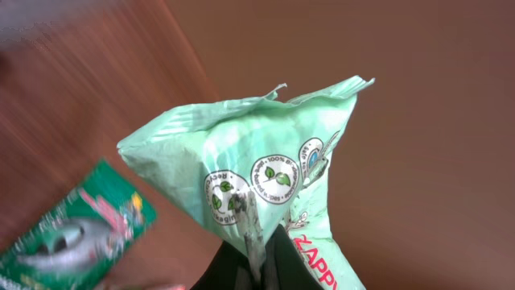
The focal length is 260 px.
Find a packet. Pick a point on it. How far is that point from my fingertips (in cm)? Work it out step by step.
Where the fingertips would meet: at (255, 238), depth ≈ 9.5 cm
Packet: at (63, 254), depth ≈ 36.5 cm
Ahead = object depth - fingertip depth = 36.5 - 9.5 = 27.0 cm
Right of the fingertips ≈ -27.5 cm
Down from the fingertips ≈ 12.1 cm
Straight-line distance = √(ahead² + right² + down²) = √(27.0² + (-27.5)² + 12.1²) = 40.4 cm
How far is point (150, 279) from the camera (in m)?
0.475
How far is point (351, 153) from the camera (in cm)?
58.1
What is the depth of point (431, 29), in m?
0.381
